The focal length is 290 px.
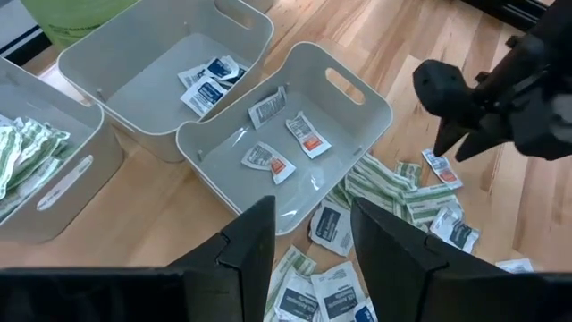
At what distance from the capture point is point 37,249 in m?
0.27

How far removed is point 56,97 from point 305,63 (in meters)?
0.27

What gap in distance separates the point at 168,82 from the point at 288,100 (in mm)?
154

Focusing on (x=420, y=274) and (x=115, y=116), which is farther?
(x=115, y=116)

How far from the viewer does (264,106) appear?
0.35 metres

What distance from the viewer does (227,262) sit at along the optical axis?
0.197ft

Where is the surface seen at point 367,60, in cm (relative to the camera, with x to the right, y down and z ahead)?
(12.3, -15.8, 44.3)

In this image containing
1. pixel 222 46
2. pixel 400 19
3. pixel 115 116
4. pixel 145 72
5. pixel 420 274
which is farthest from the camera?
pixel 400 19

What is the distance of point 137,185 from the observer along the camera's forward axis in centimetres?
31.2

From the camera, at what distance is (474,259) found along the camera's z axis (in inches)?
2.44

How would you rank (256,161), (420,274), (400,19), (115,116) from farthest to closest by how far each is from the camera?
(400,19) → (256,161) → (115,116) → (420,274)

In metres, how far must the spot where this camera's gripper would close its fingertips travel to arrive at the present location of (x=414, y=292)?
0.05

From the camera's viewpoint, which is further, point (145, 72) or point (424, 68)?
point (145, 72)

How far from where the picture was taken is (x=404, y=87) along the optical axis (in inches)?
17.02

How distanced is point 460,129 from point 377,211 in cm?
28.0

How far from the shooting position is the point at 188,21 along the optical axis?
0.39 m

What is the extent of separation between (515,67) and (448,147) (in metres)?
0.11

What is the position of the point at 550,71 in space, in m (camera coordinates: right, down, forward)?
(0.234, -0.082, 0.255)

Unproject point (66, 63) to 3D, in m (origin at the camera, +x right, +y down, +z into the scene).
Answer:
(-0.212, -0.095, 0.275)

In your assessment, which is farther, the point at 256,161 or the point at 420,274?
the point at 256,161

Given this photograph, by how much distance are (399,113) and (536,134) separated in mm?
174

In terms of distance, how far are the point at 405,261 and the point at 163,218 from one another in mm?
286

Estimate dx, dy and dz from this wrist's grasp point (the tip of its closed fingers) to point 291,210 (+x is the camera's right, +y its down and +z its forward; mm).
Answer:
(-6, 34, 215)

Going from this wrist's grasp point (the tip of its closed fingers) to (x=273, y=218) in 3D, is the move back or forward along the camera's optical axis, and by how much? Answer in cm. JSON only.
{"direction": "back", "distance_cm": 1.8}

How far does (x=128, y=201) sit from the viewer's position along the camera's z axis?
0.30 meters

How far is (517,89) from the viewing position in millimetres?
273

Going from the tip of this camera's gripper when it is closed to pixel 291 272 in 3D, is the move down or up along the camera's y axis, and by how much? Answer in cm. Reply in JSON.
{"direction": "down", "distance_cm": 9.3}
